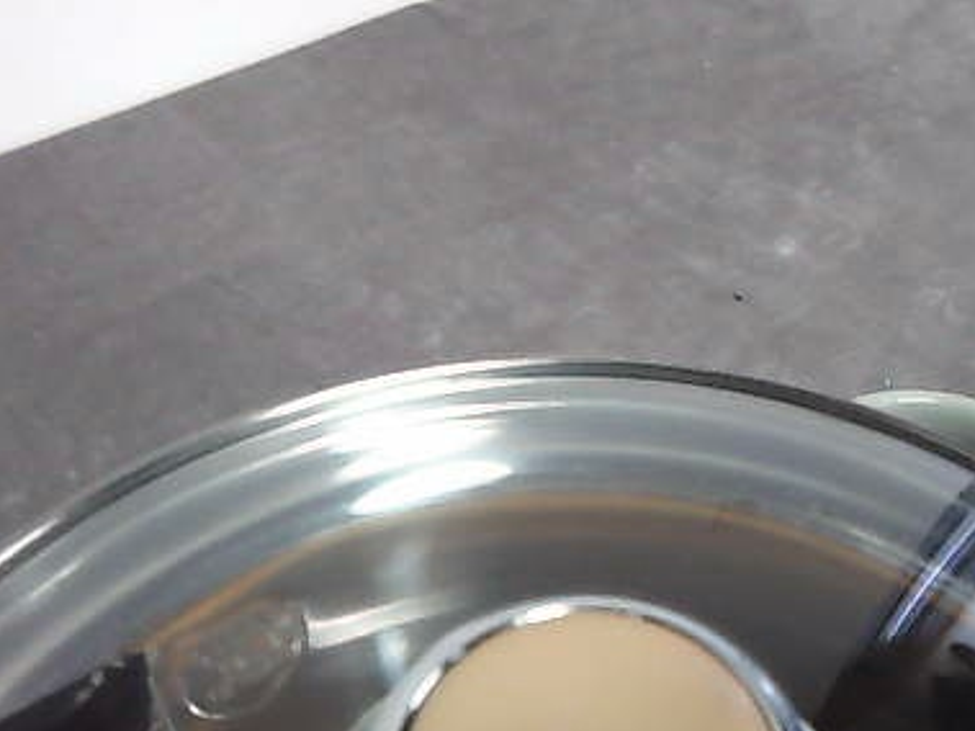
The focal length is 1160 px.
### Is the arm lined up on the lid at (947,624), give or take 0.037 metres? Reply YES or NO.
NO

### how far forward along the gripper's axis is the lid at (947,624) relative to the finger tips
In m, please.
The lid at (947,624): 0.082 metres.

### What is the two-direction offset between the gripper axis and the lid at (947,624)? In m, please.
Go 0.076 metres to the right and 0.037 metres down.

